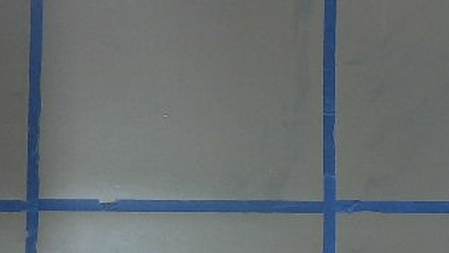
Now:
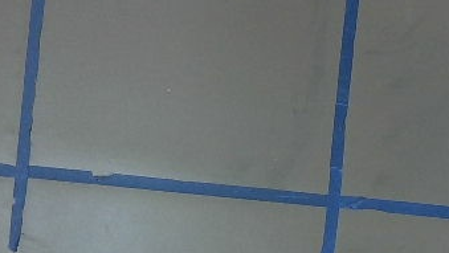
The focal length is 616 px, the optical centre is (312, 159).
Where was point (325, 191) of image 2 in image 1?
[321, 198]
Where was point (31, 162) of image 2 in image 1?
[40, 195]
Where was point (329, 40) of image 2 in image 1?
[311, 55]
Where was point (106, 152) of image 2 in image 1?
[111, 180]
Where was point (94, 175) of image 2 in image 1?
[101, 202]
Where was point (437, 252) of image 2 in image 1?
[433, 246]
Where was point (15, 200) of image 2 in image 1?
[28, 233]
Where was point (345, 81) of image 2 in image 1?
[329, 92]
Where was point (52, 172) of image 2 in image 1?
[61, 204]
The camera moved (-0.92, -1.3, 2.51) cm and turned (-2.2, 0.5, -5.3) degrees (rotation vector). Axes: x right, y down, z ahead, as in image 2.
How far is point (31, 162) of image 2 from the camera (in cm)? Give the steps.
Match in image 1: (40, 195)
Lens distortion: small
Without the rotation = (40, 195) rotated by (2.2, -0.5, 5.3) degrees = (33, 146)
Parallax in y = 146 − 162 = -16 px
Pixels from centre = 146 − 159 = -13 px
Depth = (focal length × move down − pixels from centre × move ahead) / parallax = (616 × (-1.3) − (-13) × 2.51) / (-16) = (-800.8 − (-32.63)) / (-16) = -768.17 / (-16) = 48.0 cm
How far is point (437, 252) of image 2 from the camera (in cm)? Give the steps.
Match in image 1: (433, 246)
Lens distortion: small
Without the rotation = (433, 246) rotated by (2.2, -0.5, 5.3) degrees = (419, 232)
Parallax in y = 232 − 252 = -20 px
Pixels from centre = 232 − 159 = 73 px
Depth = (focal length × move down − pixels from centre × move ahead) / parallax = (616 × (-1.3) − 73 × 2.51) / (-20) = (-800.8 − 183.23) / (-20) = -984.03 / (-20) = 49.2 cm
